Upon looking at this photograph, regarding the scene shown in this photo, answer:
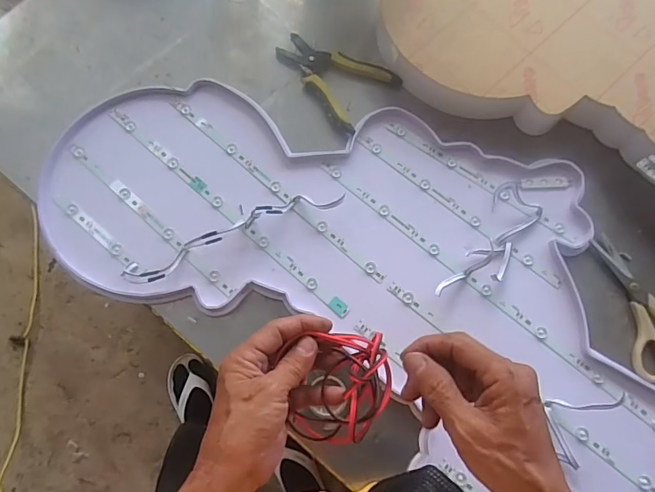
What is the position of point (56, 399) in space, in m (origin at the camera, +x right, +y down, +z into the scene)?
(-0.743, 0.420, 1.243)

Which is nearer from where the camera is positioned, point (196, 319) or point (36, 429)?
point (196, 319)

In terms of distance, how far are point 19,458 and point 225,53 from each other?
1204 mm

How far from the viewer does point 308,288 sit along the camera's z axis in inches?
21.15

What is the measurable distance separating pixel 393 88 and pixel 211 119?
25.0 centimetres

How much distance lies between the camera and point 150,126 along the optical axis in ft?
1.914

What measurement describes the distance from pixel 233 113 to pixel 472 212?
1.099 ft

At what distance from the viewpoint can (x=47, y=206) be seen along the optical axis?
0.546 metres

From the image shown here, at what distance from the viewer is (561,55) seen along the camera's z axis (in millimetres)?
587

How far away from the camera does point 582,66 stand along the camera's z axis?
583mm

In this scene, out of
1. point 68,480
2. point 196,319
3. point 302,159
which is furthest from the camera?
point 68,480

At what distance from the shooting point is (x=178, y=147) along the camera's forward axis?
22.76 inches

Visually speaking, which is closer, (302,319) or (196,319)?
(302,319)

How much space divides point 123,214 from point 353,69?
0.356 meters

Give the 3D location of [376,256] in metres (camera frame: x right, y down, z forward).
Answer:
(0.059, 0.012, 0.553)

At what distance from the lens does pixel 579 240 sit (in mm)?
565

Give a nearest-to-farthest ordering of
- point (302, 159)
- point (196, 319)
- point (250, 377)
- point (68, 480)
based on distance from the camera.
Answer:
point (250, 377), point (196, 319), point (302, 159), point (68, 480)

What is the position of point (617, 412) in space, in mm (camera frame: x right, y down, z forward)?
(326, 187, 516)

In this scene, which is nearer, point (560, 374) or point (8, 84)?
point (560, 374)

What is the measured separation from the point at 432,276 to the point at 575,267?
0.602 ft

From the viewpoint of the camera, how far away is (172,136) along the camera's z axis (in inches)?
22.91

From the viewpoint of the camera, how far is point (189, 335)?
0.524 m

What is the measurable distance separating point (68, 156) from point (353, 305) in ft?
1.303
